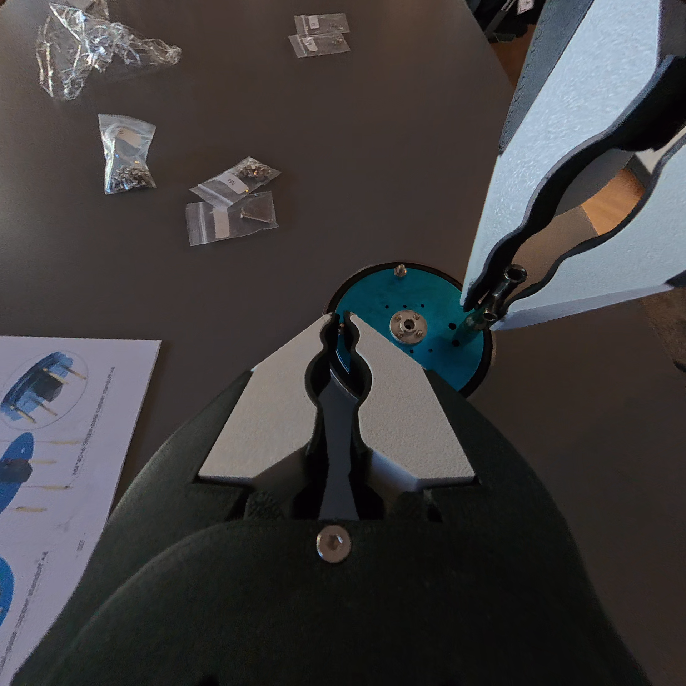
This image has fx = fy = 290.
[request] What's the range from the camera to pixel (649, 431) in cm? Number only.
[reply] 16.0
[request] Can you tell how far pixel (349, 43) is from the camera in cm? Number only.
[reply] 33.0
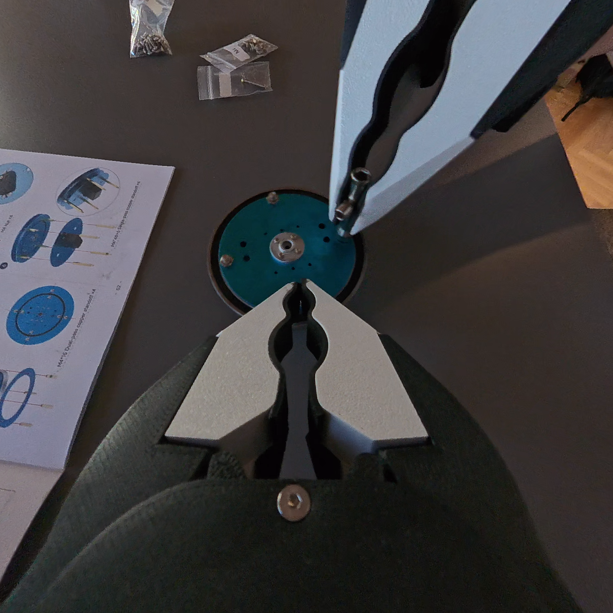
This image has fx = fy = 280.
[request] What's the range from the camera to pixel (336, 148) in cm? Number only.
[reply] 13.4
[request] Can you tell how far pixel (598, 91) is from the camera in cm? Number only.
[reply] 194.7
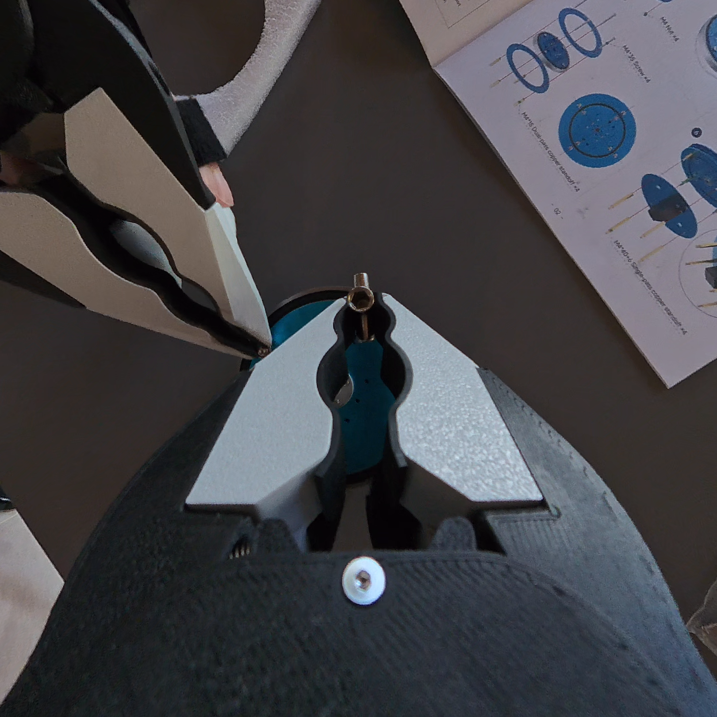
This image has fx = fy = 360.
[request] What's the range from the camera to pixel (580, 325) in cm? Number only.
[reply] 18.1
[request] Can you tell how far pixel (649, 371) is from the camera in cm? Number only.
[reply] 17.8
